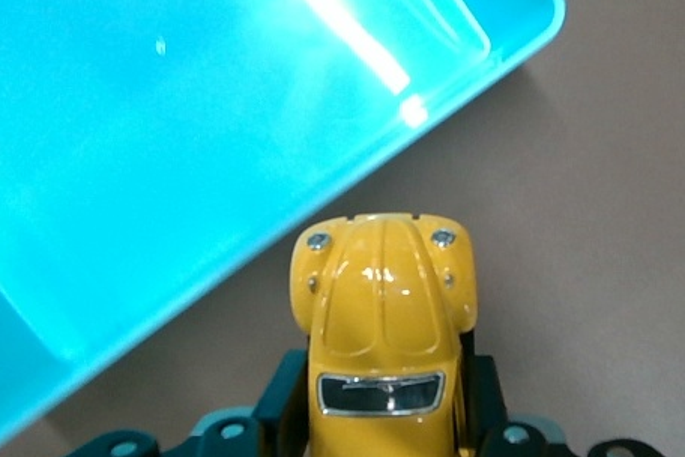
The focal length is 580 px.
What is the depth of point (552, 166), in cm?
33.0
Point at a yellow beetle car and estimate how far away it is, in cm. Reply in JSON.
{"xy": [382, 284], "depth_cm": 13.7}
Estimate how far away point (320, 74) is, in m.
0.321
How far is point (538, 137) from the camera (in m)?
0.328
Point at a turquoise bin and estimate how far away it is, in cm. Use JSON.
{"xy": [205, 18], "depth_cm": 31.6}
